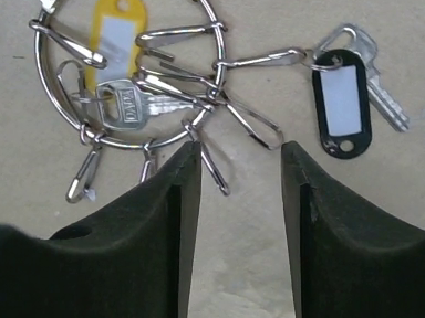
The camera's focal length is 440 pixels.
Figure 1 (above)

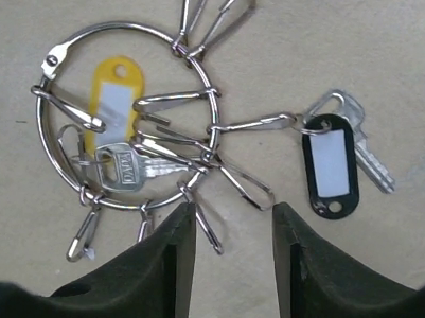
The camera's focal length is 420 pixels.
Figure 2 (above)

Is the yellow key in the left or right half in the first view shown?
Left.
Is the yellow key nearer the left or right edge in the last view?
Left.
